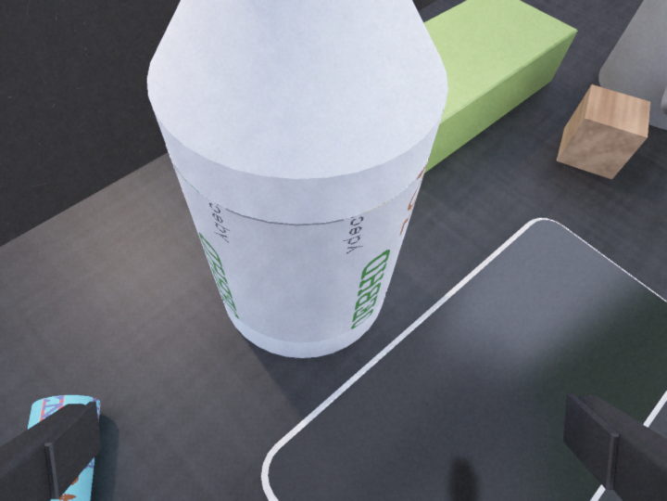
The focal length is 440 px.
Input: Is the cube at (604, 132) positioned to the left or right of the gripper in this frame?
a. left
b. right
Output: b.
Input: How far would my fingertips travel in a straight line to get to the phone?
a. 110 millimetres
b. 70 millimetres
Output: b.
Input: How far are the pincers' tips from the box at (491, 64)?
a. 180 millimetres
b. 367 millimetres
c. 126 millimetres
d. 257 millimetres
Output: a.
Input: To aim at the bottle, where should the TCP go, across and up or down?
a. 6 millimetres left, then 58 millimetres down
b. 6 millimetres left, then 58 millimetres up
Output: b.
